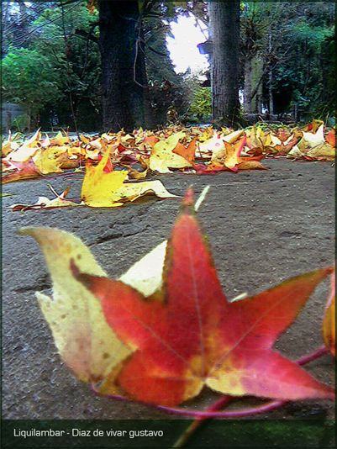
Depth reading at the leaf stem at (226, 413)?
about 327 millimeters
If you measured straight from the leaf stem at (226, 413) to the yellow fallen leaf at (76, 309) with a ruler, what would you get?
about 88 millimeters
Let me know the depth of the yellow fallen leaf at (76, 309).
about 328 millimeters
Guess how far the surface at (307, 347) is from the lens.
about 336 millimeters
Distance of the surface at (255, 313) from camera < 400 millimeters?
yes
